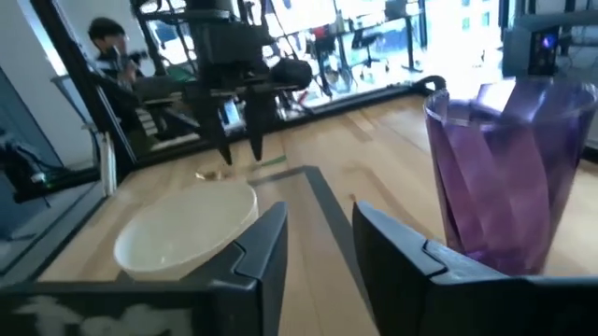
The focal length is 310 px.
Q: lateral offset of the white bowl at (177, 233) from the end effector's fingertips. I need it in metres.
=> left: 0.153 meters
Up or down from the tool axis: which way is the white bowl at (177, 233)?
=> down
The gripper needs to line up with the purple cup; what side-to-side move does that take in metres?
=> right: 0.097 meters
